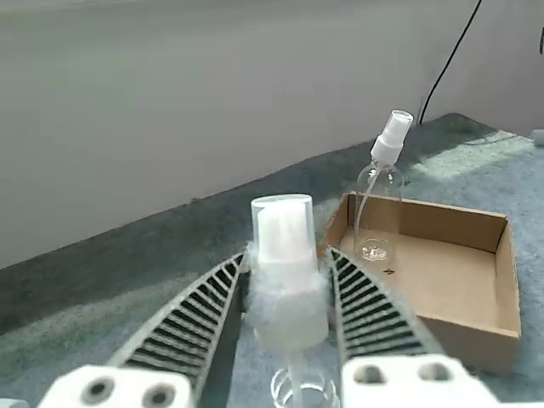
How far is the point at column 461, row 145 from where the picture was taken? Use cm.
68.0 centimetres
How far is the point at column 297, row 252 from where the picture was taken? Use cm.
11.9 centimetres
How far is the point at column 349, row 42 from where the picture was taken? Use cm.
59.2 centimetres
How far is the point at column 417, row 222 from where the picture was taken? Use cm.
45.6 centimetres
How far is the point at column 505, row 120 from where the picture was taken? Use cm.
94.4 centimetres
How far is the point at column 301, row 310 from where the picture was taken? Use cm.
11.5 centimetres
